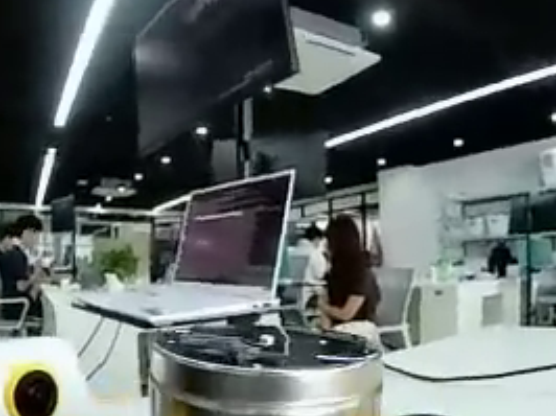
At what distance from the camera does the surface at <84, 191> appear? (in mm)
~6186 mm
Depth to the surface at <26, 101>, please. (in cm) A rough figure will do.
~435 cm
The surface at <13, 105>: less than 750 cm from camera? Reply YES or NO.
YES
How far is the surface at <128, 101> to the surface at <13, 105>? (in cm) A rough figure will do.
~143 cm
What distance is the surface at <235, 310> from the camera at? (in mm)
~690 mm
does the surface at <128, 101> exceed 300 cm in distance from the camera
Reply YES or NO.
YES
